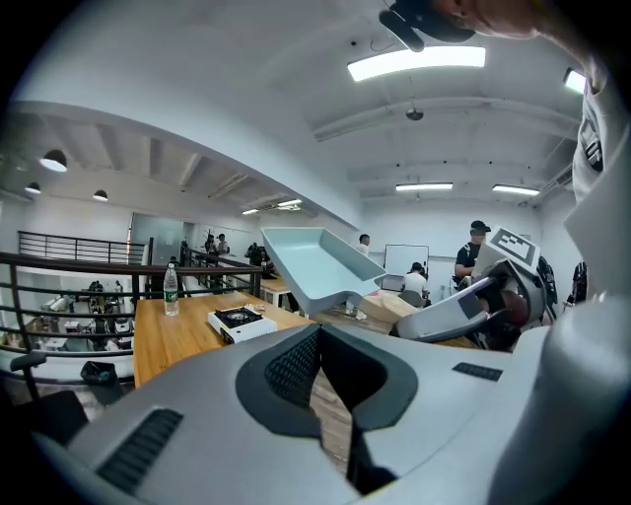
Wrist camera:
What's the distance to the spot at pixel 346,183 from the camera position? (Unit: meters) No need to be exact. 3.6 meters
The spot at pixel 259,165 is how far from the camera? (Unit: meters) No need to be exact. 1.6 meters
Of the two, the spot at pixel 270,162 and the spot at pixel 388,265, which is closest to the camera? the spot at pixel 270,162
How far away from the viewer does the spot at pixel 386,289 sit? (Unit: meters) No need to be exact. 4.0 meters
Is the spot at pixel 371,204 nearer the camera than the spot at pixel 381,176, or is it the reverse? the spot at pixel 381,176
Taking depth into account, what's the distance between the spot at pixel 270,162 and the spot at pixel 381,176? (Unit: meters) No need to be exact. 2.8 meters
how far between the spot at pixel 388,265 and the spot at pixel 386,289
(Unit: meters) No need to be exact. 0.7 meters
